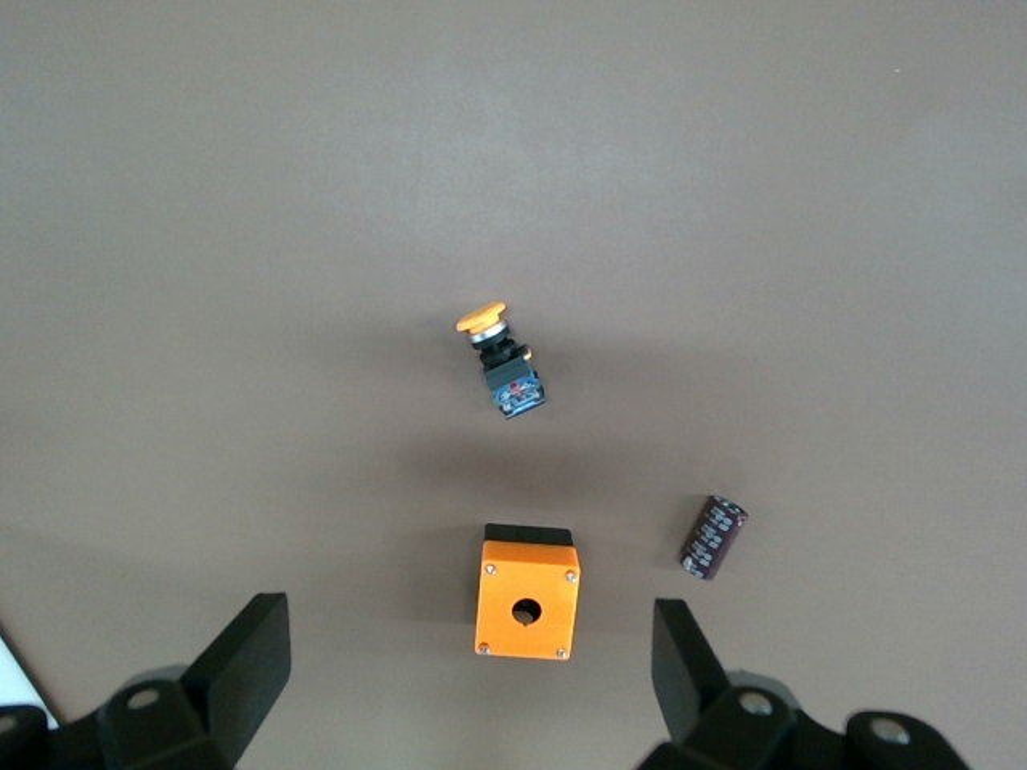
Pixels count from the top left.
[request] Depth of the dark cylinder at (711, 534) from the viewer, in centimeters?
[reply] 48.6 cm.
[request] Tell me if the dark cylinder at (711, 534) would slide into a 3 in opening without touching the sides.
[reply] Yes.
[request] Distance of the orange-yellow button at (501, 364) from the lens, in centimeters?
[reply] 44.9 cm.
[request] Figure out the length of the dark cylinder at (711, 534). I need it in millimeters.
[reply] 67 mm.
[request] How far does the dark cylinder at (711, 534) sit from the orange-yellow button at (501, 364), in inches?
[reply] 8.4 in.
